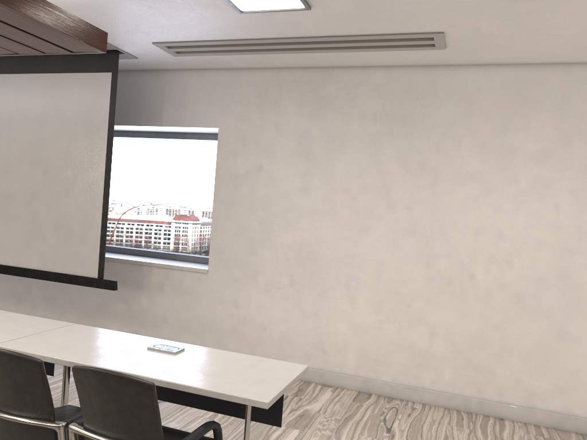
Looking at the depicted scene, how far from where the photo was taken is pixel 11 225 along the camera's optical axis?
5.10m

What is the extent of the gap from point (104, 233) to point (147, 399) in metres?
3.16

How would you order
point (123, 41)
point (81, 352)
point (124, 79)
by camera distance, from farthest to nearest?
point (124, 79), point (123, 41), point (81, 352)

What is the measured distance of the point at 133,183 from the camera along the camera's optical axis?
19.3ft

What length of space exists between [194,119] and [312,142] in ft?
4.21

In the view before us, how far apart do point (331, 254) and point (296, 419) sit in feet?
4.89

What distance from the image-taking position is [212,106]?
200 inches

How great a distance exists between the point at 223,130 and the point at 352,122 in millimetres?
1308

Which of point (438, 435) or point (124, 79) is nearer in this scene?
point (438, 435)

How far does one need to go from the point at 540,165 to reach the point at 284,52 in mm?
2319

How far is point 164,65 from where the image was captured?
5.08m

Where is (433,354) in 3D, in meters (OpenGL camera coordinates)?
(1.21, -1.16, -4.40)

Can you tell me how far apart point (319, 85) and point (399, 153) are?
1.00 metres

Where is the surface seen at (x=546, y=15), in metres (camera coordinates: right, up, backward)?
(1.58, 1.29, -3.19)

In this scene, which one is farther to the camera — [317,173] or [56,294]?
[56,294]

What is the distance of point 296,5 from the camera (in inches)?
131

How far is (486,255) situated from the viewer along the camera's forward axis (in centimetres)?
427

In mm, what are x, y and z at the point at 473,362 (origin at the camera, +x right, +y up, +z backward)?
(1519, -1207, -4297)

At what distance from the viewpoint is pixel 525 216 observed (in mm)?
4172

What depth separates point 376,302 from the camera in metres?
4.56

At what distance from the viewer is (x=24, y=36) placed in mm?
2925

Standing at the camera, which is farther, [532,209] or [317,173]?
[317,173]

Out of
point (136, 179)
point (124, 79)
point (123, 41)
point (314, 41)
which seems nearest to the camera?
point (314, 41)
